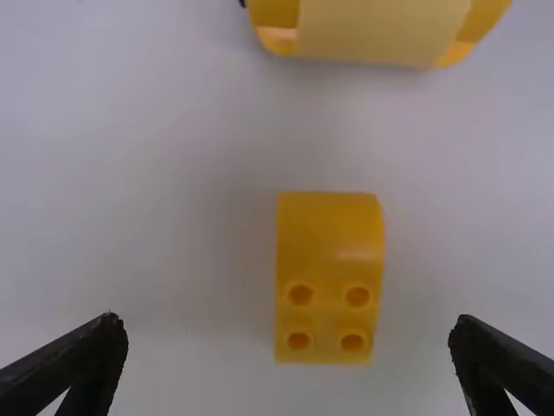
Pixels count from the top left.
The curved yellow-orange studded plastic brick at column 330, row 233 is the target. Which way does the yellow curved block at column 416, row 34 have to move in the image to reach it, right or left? Left.
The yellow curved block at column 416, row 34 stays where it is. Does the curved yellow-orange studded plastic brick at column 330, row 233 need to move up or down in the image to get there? Up.
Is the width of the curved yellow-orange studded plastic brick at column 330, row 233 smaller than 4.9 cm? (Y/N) Y.
